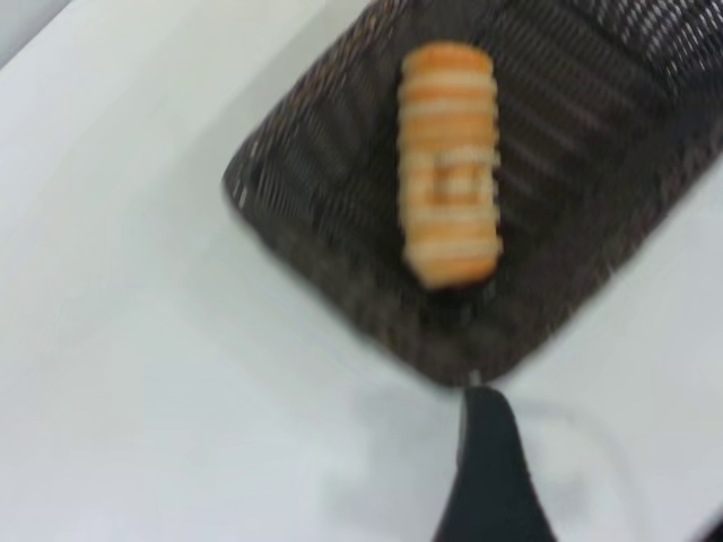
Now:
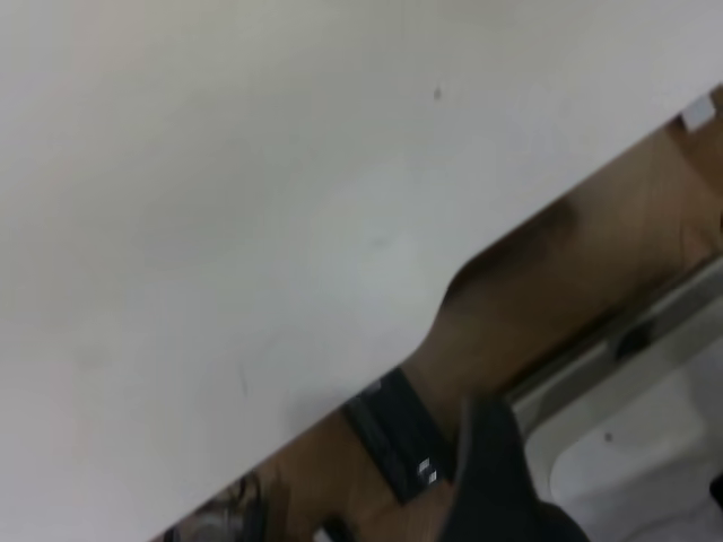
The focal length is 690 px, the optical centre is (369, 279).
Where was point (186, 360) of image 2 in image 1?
out of view
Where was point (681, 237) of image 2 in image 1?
out of view
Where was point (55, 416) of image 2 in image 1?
out of view
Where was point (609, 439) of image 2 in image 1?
out of view
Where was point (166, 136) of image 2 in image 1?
out of view
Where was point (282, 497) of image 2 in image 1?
out of view
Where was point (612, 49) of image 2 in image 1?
[643, 474]
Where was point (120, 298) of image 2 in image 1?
out of view
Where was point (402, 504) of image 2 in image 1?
out of view
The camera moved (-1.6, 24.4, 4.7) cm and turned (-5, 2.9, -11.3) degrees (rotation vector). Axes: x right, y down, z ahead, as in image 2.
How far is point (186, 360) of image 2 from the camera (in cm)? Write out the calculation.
Match in image 1: out of view, so can't triangulate
Depth by eye ~ 38.2 cm
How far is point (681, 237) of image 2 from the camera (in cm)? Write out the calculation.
Match in image 1: out of view, so can't triangulate
Depth by eye ~ 130.7 cm
